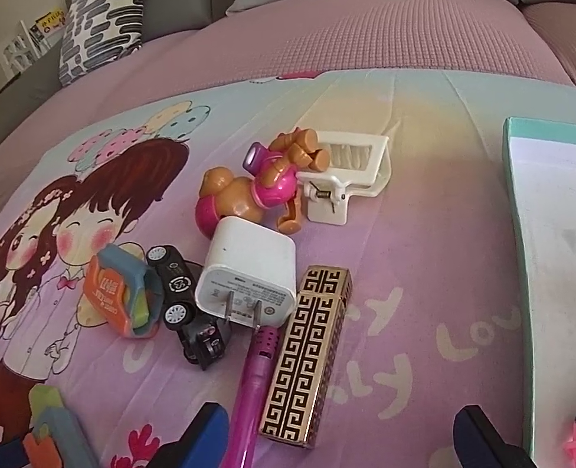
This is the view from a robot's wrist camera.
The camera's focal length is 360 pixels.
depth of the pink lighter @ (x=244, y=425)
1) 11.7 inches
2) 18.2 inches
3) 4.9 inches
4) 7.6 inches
3
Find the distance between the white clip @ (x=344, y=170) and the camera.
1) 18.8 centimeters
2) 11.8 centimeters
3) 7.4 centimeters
1
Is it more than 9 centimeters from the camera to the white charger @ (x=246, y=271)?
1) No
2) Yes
2
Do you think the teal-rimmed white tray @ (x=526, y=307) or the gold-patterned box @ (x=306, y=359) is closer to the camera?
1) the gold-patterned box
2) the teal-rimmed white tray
2
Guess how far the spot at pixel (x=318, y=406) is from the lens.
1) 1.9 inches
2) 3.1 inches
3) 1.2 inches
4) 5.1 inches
4
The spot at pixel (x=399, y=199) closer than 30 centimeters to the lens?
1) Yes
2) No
1
